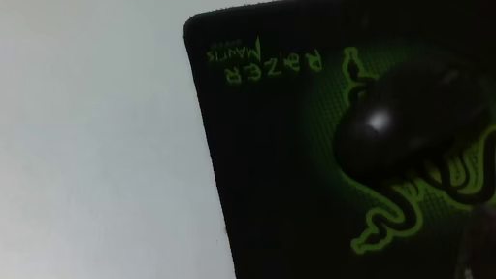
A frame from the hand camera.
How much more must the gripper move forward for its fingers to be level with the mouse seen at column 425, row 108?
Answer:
The mouse seen at column 425, row 108 is 9.1 inches ahead.
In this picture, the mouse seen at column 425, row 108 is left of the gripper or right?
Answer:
Going by the photo, right.
